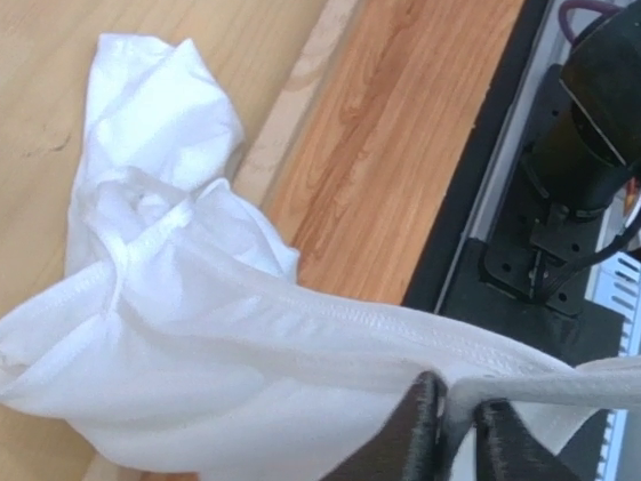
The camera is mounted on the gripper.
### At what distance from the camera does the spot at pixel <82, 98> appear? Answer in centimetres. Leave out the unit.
42

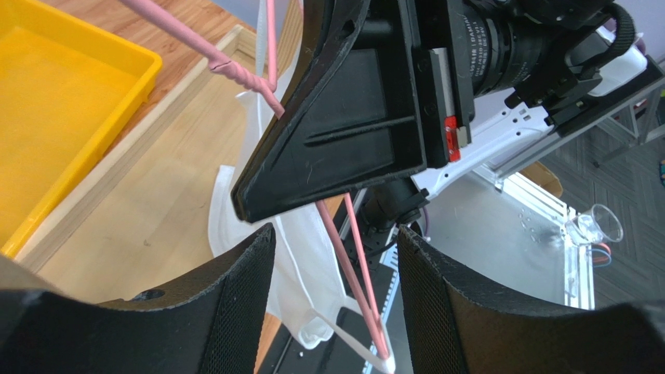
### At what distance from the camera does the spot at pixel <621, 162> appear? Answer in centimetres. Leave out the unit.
276

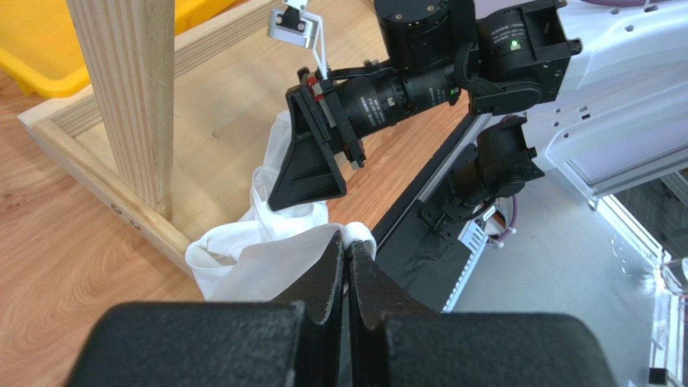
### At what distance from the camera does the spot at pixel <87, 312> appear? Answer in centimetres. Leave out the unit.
31

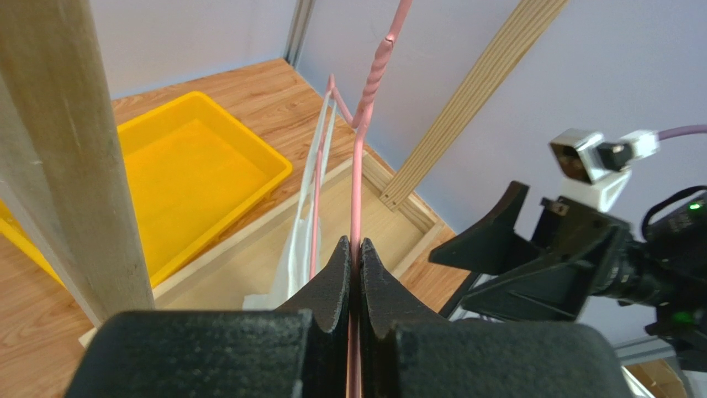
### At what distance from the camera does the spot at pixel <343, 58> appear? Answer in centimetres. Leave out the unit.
86

